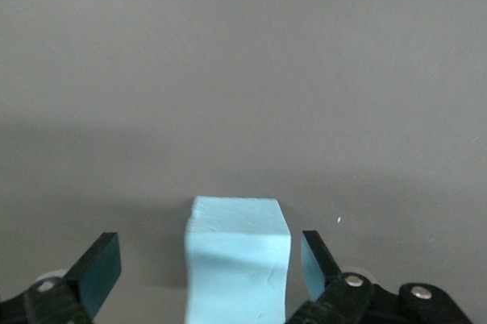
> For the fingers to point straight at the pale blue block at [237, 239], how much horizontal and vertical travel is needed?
0.5 inches to the right and 0.0 inches up should do it.
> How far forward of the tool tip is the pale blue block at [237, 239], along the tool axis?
0.5 inches.
